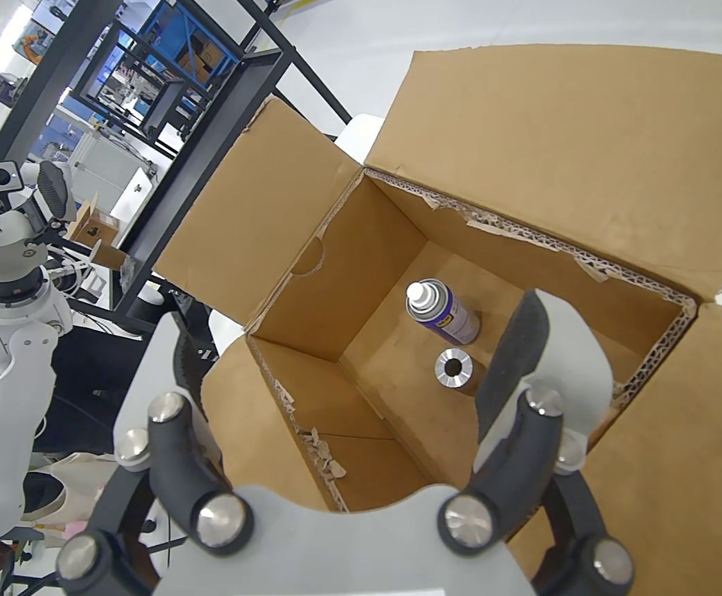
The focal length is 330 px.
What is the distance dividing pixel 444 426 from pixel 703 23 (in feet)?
4.999

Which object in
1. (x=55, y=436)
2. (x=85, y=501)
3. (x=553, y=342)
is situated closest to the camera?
(x=553, y=342)

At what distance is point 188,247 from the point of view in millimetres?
361

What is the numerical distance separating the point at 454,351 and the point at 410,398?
103 mm

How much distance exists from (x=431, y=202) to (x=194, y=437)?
25.3cm

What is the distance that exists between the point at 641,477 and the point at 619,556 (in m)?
0.104

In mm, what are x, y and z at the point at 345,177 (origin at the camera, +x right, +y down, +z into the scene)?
(-17, -129, 358)

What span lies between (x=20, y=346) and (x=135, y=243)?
549 mm

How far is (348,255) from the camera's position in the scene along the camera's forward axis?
399mm

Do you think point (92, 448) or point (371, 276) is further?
point (92, 448)

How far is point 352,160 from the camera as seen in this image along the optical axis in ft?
1.171

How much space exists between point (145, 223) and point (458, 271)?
868 millimetres

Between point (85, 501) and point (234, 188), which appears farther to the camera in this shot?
point (85, 501)

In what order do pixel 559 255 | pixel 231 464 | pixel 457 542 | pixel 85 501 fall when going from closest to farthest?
pixel 457 542 < pixel 559 255 < pixel 231 464 < pixel 85 501

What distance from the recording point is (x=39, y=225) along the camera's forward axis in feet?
0.999

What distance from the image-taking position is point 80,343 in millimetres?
810

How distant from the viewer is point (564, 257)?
0.202 m

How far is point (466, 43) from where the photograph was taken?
1.504 meters

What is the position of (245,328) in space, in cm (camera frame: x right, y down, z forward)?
(-13.0, 3.7, 38.0)

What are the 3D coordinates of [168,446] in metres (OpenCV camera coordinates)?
(-0.041, 0.032, 0.073)

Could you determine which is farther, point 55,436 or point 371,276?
point 55,436

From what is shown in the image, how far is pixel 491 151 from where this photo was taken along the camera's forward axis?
0.787ft

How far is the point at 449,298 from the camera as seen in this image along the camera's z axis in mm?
307
